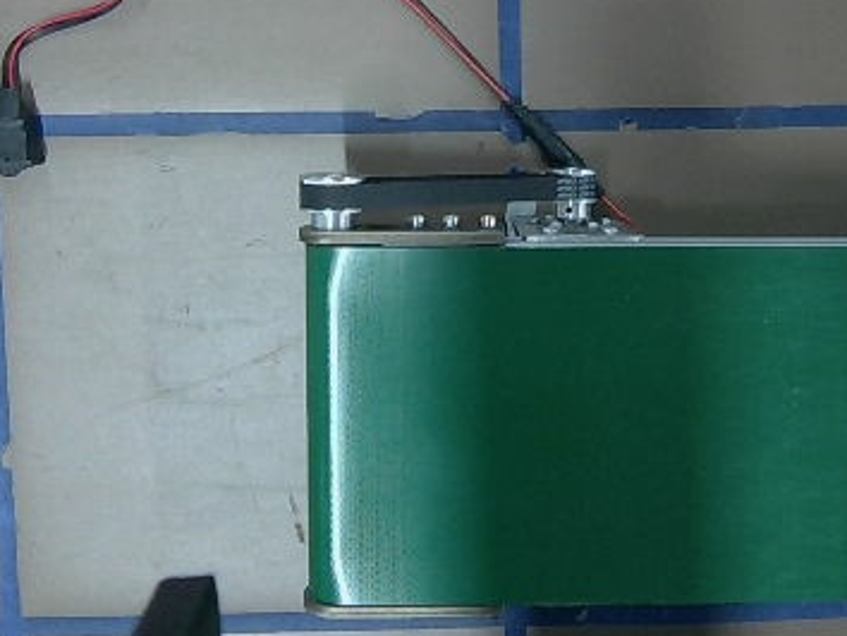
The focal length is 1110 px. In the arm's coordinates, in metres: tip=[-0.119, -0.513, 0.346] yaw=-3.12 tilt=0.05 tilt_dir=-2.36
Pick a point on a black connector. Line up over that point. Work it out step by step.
Black connector: pixel (13, 127)
Going straight down, the gripper lands at: (475, 289)
Offset right in the image ≈ -0.198 m
Offset up in the image ≈ 0.067 m
Image right, in the arm's axes = (cos(yaw), sin(yaw)) = (cos(-3.12), sin(-3.12)) = (-1.000, -0.022)
Image up, in the arm's axes = (-sin(yaw), cos(yaw)) = (0.022, -1.000)
Move = offset right · image right + offset up · image up = -0.198 · (-1.000, -0.022) + 0.067 · (0.022, -1.000) = (0.199, -0.063) m
Target = tip + move = (-0.119, -0.513) + (0.199, -0.063) = (0.080, -0.576) m
Length of the move = √(0.199² + (-0.063)²) = 0.209 m
Already lined up (within 0.02 m)? 0.209 ≥ 0.02, so no
